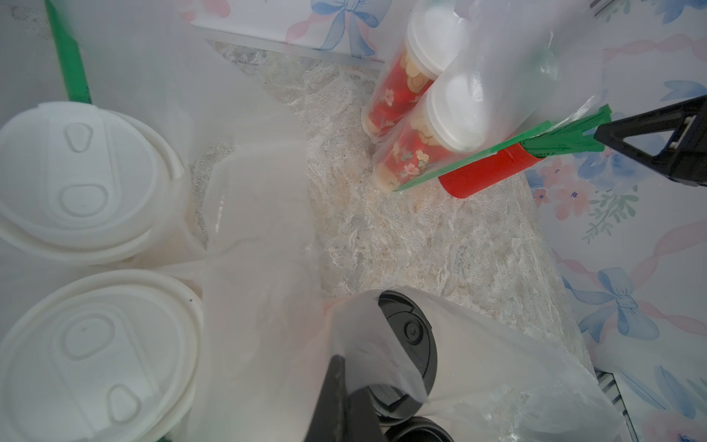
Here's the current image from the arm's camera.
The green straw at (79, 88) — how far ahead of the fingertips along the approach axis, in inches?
4.0 in

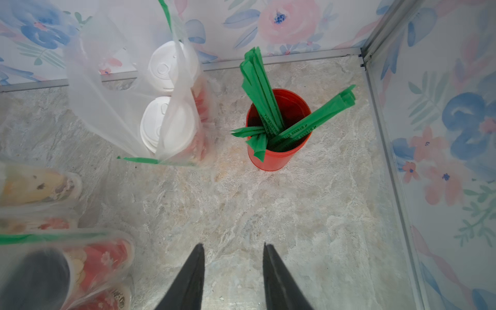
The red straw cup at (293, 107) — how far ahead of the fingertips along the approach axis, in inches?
10.1 in

